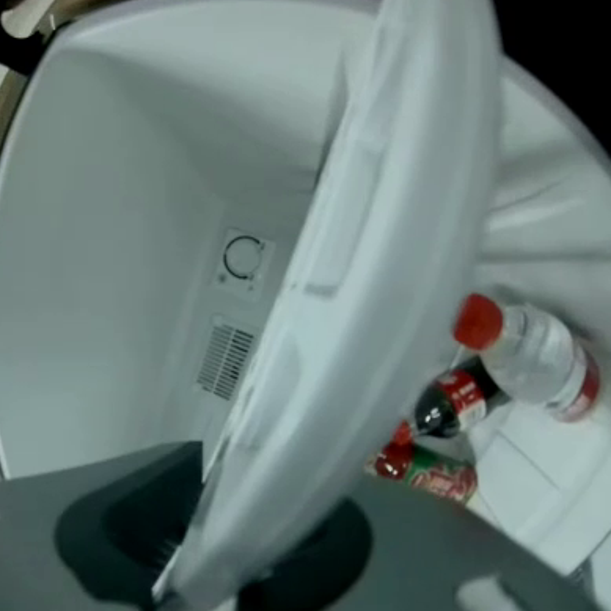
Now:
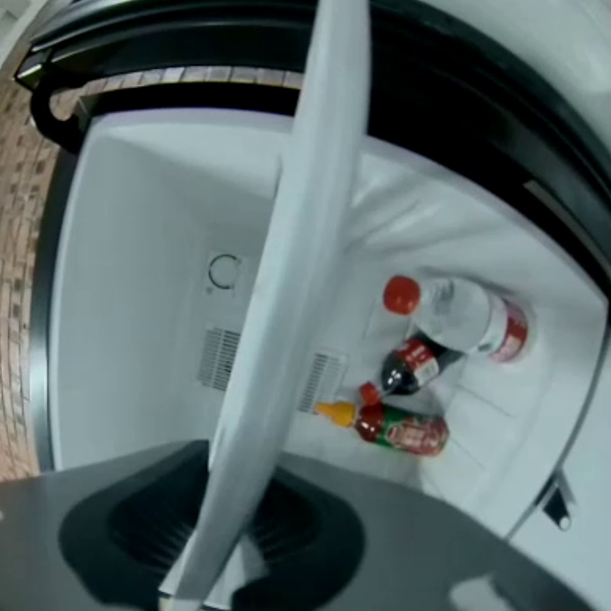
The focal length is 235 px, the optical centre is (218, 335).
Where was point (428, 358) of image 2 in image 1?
[476, 399]
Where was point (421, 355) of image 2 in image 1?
[470, 394]
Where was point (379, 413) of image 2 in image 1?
[407, 456]
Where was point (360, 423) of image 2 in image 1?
[382, 463]
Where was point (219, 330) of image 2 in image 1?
[229, 328]
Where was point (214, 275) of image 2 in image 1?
[230, 261]
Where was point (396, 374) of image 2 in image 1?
[436, 413]
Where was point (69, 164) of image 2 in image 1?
[19, 89]
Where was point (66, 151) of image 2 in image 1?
[19, 75]
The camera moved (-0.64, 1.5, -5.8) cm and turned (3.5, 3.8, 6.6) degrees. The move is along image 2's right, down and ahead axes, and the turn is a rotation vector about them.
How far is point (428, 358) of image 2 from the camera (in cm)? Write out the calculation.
In image 1: (476, 399)
Lens distortion: too large to triangulate
Depth by eye ≈ 21.6 cm
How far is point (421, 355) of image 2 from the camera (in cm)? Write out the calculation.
In image 1: (470, 394)
Lens distortion: too large to triangulate
Depth by eye ≈ 22.1 cm
